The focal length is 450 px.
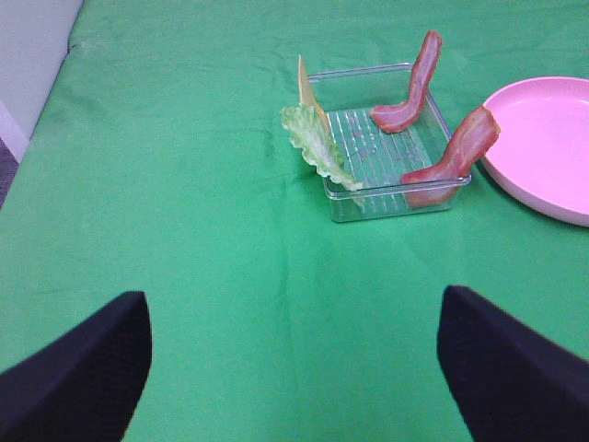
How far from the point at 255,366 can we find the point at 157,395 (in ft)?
0.249

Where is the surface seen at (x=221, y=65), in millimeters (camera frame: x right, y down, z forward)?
(-100, -189, 636)

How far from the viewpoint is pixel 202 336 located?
37.7cm

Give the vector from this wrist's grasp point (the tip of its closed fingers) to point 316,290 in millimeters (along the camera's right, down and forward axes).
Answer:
(21, 47, 280)

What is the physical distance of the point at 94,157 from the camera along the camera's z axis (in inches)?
20.70

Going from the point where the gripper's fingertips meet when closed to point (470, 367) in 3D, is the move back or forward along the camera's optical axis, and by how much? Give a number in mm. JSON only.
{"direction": "back", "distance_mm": 17}

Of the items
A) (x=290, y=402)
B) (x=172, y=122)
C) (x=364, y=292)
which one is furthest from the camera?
(x=172, y=122)

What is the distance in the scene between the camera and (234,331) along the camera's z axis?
37.9 centimetres

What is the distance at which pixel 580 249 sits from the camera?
416 millimetres

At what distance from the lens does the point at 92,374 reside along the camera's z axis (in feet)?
0.292

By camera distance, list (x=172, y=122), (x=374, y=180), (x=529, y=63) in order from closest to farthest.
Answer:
(x=374, y=180), (x=172, y=122), (x=529, y=63)

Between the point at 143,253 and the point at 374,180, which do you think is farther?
the point at 374,180

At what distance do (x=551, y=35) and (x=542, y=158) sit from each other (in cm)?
27.1

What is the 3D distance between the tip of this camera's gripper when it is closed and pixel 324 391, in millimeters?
252

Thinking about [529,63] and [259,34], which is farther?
[259,34]

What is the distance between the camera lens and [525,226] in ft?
1.428

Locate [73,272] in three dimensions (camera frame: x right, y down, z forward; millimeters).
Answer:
(-204, 66, 425)

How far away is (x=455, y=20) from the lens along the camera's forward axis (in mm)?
686

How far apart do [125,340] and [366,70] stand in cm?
48.6

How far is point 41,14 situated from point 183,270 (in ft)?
1.500

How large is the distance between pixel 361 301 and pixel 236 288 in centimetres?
11.0

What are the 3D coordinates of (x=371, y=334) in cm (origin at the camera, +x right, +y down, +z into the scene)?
(6.4, 10.9, 37.2)

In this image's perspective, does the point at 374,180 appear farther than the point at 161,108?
No

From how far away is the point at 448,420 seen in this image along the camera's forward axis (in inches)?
12.94

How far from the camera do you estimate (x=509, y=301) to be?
386 millimetres

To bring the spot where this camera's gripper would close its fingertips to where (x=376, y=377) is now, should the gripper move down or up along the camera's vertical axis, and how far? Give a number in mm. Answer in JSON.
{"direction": "down", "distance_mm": 103}

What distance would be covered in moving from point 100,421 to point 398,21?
0.707m
